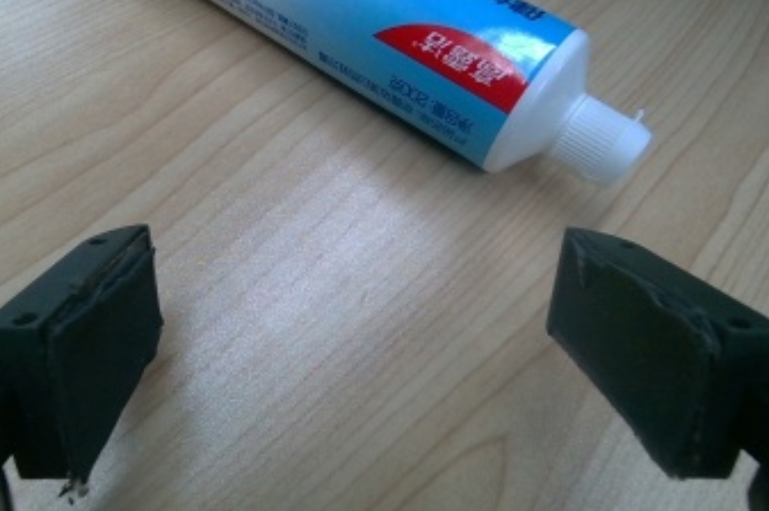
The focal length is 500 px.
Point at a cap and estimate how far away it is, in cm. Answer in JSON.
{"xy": [601, 140], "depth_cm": 11.2}
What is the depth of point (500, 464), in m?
0.104
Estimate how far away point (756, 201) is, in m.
0.141
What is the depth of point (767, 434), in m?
0.061
